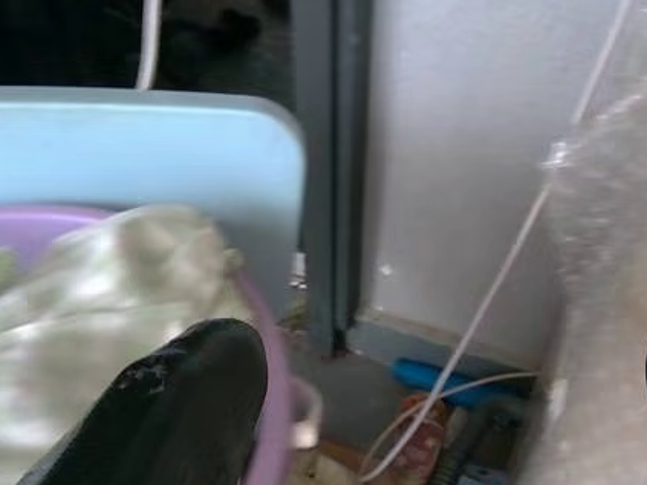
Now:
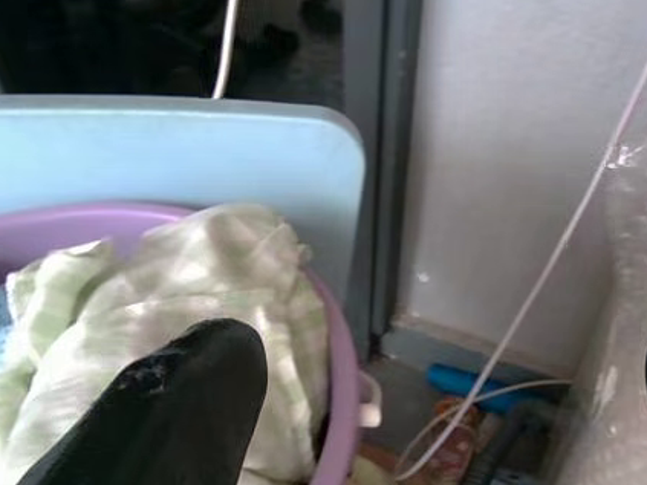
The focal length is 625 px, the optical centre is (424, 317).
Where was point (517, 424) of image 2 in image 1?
[485, 419]
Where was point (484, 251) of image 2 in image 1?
[446, 243]
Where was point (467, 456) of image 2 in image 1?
[434, 453]
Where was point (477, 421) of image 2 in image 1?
[445, 416]
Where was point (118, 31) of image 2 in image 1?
[58, 16]
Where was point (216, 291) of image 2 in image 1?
[124, 306]
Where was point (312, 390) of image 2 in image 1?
hidden
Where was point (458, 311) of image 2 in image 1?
[422, 304]
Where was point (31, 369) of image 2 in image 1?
out of view
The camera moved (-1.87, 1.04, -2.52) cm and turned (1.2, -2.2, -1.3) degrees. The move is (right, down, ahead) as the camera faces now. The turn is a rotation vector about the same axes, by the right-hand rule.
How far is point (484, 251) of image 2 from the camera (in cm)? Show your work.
Match in image 1: (446, 243)
Lens distortion: small
Corrected for the turn = (446, 243) rotated by (-1.2, 2.2, 1.3) degrees = (472, 257)
Parallax in x = 472 − 484 = -12 px
Pixels from centre = 472 − 424 = 48 px
Depth = (focal length × move right − pixels from centre × move ahead) ÷ parallax = (625 × (-1.87) − 48 × (-2.52)) ÷ (-12) = (-1168.75 − (-120.96)) ÷ (-12) = -1047.79 ÷ (-12) = 87.3 cm
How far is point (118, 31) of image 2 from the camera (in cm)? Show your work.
Match in image 1: (58, 16)
Lens distortion: small
Corrected for the turn = (58, 16) rotated by (-1.2, 2.2, 1.3) degrees = (99, 30)
Parallax in x = 99 − 118 = -19 px
Pixels from centre = 99 − 424 = -325 px
Depth = (focal length × move right − pixels from centre × move ahead) ÷ parallax = (625 × (-1.87) − (-325) × (-2.52)) ÷ (-19) = (-1168.75 − 819) ÷ (-19) = -1987.75 ÷ (-19) = 104.6 cm
